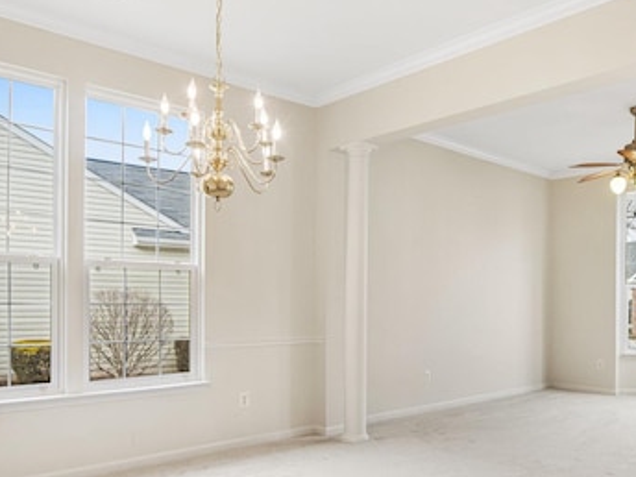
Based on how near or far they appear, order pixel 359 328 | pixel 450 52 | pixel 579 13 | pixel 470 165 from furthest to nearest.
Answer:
pixel 470 165, pixel 359 328, pixel 450 52, pixel 579 13

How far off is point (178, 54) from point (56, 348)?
2.29 meters

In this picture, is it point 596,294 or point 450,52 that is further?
point 596,294

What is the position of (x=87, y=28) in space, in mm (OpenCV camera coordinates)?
(-1529, -1389, 4292)

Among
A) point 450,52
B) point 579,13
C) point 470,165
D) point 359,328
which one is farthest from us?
point 470,165

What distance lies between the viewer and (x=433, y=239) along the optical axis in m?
6.47

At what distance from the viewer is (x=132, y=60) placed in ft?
14.9

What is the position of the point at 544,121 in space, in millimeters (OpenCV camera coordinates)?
(2241, -1145, 5842)

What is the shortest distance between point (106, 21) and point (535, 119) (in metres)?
3.86

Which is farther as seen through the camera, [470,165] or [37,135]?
[470,165]

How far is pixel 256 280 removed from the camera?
5013mm

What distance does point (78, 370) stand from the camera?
161 inches

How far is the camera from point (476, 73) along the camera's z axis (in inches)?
162

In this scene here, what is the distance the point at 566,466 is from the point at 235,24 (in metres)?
3.85

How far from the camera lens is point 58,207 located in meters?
4.16

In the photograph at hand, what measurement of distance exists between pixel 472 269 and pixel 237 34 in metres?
3.94

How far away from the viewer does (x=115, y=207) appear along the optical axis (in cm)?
443

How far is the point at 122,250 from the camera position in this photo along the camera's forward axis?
4.42m

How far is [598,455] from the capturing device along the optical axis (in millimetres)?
4365

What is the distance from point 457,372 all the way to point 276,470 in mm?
3146

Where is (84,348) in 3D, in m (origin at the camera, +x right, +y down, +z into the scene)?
(-1.58, 0.76, 4.13)

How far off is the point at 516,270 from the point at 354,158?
3434 mm

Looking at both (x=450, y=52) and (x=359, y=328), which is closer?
(x=450, y=52)
